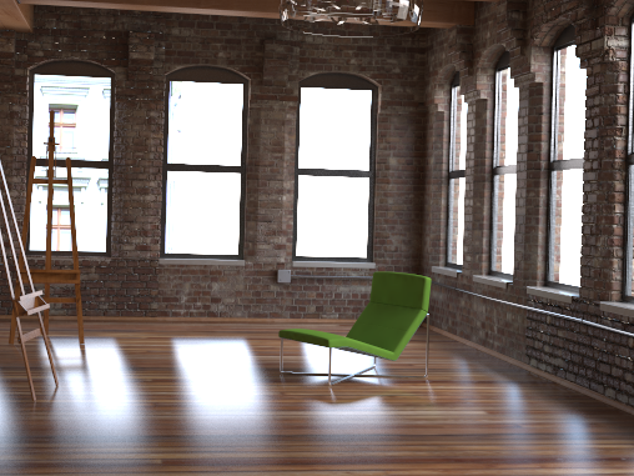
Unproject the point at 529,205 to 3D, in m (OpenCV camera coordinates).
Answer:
(1.80, -0.28, 9.35)

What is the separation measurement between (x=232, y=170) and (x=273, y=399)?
539 cm

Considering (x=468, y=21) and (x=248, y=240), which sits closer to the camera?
(x=468, y=21)

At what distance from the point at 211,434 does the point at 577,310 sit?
3.29 meters

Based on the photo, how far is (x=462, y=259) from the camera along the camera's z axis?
11656mm

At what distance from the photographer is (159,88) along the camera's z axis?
39.7 feet

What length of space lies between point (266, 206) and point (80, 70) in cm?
254

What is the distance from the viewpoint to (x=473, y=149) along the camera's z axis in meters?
10.8

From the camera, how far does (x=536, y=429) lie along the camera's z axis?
667cm

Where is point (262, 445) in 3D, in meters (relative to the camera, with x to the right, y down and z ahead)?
(-0.29, 1.12, 5.99)

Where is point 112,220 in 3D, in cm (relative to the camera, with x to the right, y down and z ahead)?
(-225, -19, 1218)

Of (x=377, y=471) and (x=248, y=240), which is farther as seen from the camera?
(x=248, y=240)

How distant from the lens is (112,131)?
12.2 metres

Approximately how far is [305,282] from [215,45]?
283cm

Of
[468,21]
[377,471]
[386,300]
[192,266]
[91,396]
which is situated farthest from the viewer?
[192,266]

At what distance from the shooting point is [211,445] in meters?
5.95

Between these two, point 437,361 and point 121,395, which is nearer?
point 121,395

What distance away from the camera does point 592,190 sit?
8.01 m

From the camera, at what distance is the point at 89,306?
12099mm

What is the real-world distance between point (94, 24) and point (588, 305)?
6.52m

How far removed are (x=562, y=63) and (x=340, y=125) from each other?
3980mm

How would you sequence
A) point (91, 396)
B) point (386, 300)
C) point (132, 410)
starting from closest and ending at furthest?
point (132, 410), point (91, 396), point (386, 300)

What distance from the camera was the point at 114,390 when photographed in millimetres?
7597
